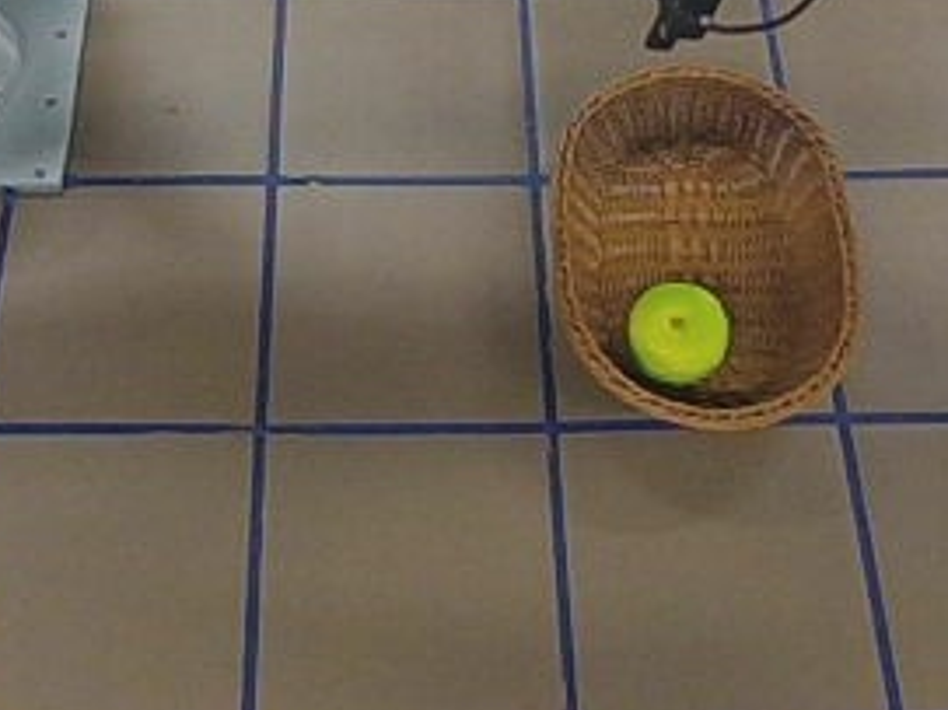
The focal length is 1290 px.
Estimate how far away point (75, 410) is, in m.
1.072
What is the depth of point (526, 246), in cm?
114.6
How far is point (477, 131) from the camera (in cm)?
121.2
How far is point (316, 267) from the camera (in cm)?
113.8
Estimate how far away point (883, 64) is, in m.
1.241
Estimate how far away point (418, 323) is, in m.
1.113
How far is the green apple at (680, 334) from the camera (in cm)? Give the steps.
Edge pixels: (631, 334), (729, 334)
Real size ≈ 7.7 cm
Size in the image = 729 - 631 = 98 px
Depth = focal length * real size / size in the image = 1290 * 7.7 / 98 = 101.4 cm
